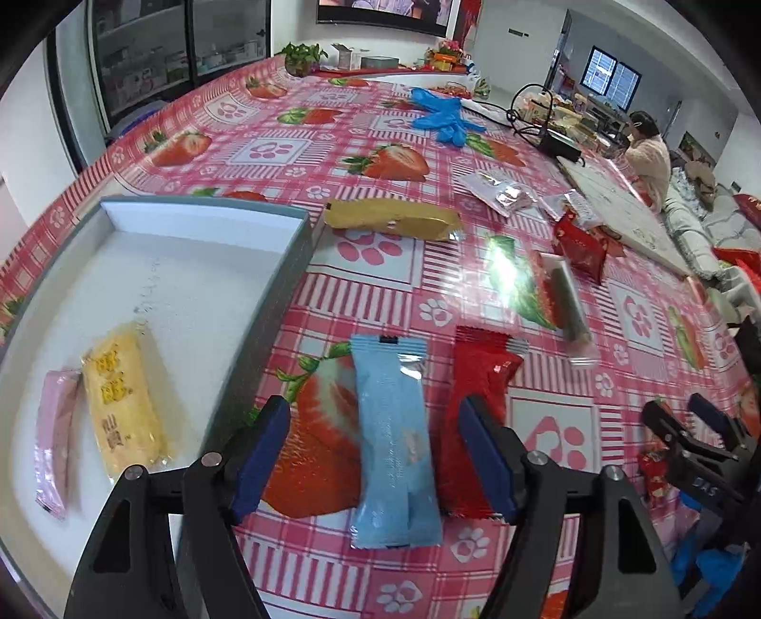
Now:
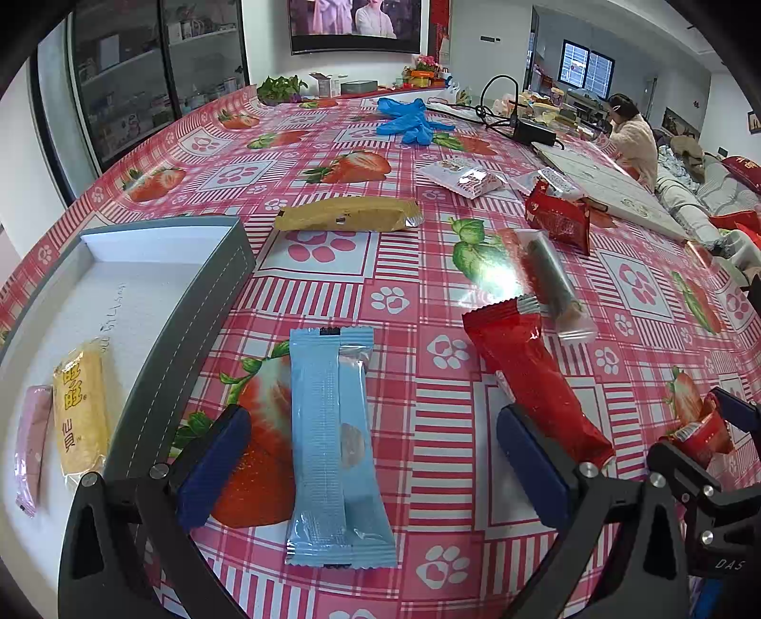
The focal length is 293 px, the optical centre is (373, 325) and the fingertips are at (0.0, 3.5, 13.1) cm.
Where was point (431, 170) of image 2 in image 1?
[471, 181]
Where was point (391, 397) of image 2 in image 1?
[436, 403]
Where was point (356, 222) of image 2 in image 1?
[404, 227]
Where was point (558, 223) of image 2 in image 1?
[579, 253]
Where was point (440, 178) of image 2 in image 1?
[478, 190]
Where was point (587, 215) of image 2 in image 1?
[605, 248]
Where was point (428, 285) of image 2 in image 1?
[467, 301]
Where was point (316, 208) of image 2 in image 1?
[364, 207]
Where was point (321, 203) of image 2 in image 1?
[367, 200]
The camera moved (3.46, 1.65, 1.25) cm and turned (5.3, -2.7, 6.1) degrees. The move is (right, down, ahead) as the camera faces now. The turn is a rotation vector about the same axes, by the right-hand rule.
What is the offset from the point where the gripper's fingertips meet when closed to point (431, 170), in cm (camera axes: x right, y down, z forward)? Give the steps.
Match in image 1: (471, 181)
Lens distortion: too large to triangulate
Depth ≈ 21.7 cm
Right of the camera ≈ 4.8 cm
Down from the camera ≈ -12.9 cm
Offset = (right, down, depth) − fingertips = (4.8, -12.9, 21.7) − (0.0, 3.5, 13.1) = (4.8, -16.4, 8.6) cm
Would the fingertips close on that exact spot? no
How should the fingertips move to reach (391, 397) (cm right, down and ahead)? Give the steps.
Match in image 1: (436, 403)
Lens distortion: small
With the camera's turn undone = (436, 403) rotated by (-5.3, 2.7, -6.1) degrees = (462, 426)
Parallax in x = 462 − 391 = 71 px
Pixels from centre = 462 − 373 = 89 px
Depth = (focal length × move right − pixels from centre × move ahead) ÷ parallax = (293 × 3.46 − 89 × 1.25) ÷ 71 = (1013.78 − 111.25) ÷ 71 = 902.53 ÷ 71 = 12.7 cm
Right of the camera = (x − centre x) × depth ÷ focal length = (391 − 373) × 12.7 ÷ 293 = 0.8 cm
Down from the camera = (y − centre y) × depth ÷ focal length = (397 − 325) × 12.7 ÷ 293 = 3.1 cm
Offset = (right, down, depth) − fingertips = (0.8, 3.1, 12.7) − (0.0, 3.5, 13.1) = (0.8, -0.4, -0.4) cm
Would the fingertips close on that exact spot? yes
